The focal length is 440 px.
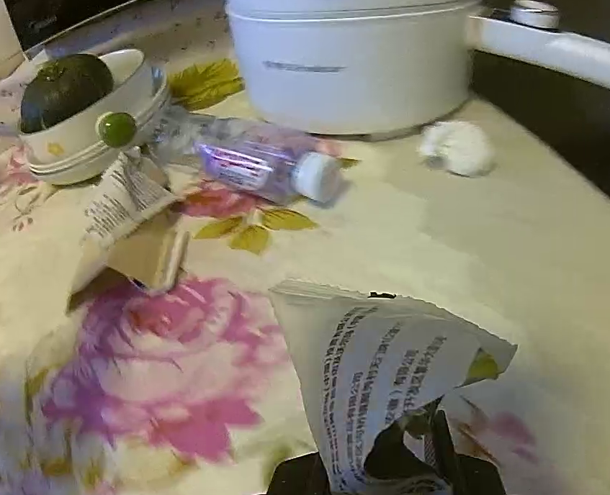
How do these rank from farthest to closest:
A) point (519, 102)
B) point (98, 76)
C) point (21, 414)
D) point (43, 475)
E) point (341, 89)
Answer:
point (519, 102), point (98, 76), point (341, 89), point (21, 414), point (43, 475)

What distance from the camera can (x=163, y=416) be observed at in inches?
8.76

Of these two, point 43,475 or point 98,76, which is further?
point 98,76

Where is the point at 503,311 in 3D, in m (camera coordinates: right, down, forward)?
(0.111, 0.034, 0.230)

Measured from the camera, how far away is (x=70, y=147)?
0.357 meters

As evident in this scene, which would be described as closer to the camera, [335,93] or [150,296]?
[150,296]

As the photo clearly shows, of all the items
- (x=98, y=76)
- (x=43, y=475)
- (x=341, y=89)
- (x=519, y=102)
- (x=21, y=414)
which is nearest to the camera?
(x=43, y=475)

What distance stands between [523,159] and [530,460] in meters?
0.242

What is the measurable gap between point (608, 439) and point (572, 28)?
0.430 meters

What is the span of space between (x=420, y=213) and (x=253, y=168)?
11.7cm

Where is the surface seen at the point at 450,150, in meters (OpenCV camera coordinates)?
(0.102, -0.073, 0.305)

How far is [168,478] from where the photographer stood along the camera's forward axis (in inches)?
7.75

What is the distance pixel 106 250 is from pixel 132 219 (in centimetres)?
3.0

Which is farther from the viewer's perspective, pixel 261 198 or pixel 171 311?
pixel 261 198

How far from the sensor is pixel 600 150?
40.0 cm

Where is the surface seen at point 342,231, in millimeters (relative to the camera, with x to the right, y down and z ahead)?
(25, -11, 294)

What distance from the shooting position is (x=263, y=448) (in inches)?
7.89

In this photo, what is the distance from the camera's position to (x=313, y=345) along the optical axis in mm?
87

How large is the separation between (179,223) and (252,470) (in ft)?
0.644

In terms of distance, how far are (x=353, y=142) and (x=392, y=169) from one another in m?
0.049

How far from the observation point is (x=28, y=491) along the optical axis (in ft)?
0.665

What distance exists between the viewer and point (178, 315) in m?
0.269

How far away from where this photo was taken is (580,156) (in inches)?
17.16
